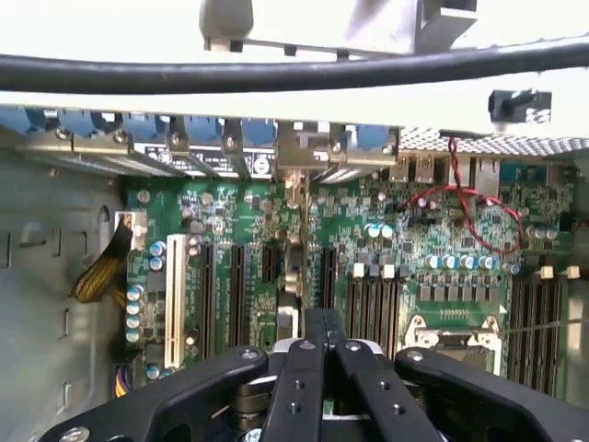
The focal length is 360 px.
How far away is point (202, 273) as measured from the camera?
0.795 feet

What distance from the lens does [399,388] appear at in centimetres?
8.7

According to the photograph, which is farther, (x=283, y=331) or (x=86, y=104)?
(x=283, y=331)

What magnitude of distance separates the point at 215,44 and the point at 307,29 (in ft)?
0.223

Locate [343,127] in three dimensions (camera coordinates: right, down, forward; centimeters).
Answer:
(1.9, -3.7, 13.8)

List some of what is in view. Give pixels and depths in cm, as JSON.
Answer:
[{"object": "green motherboard", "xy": [433, 240], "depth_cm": 25.9}, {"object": "black rounded shroud", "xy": [292, 266], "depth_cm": 19.0}]

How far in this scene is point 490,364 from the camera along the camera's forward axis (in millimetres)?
266

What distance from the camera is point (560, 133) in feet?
0.346

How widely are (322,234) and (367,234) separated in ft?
0.105

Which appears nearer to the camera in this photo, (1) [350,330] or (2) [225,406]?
(2) [225,406]

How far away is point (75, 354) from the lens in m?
0.196

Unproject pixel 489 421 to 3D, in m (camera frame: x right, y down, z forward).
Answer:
(0.047, 0.047, 0.086)

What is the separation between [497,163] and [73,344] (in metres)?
0.273

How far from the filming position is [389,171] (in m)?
0.238

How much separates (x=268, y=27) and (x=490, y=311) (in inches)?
10.36

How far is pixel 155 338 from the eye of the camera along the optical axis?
9.62 inches

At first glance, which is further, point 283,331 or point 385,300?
point 385,300

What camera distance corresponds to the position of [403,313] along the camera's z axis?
25.9 centimetres
